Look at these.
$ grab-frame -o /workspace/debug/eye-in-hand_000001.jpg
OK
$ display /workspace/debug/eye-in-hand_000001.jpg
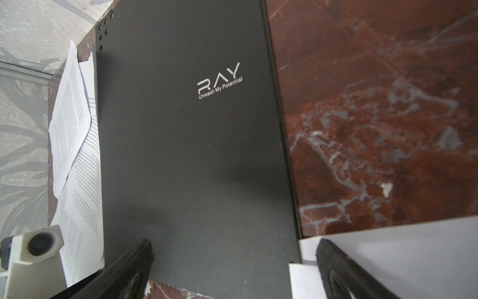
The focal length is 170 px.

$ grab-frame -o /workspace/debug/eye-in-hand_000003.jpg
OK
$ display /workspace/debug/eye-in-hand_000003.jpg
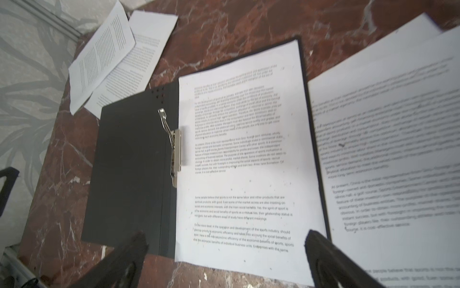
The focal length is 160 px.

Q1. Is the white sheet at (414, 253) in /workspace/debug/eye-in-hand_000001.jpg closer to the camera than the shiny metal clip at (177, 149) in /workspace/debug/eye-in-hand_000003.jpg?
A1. yes

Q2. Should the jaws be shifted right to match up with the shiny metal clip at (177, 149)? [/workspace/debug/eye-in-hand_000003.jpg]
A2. no

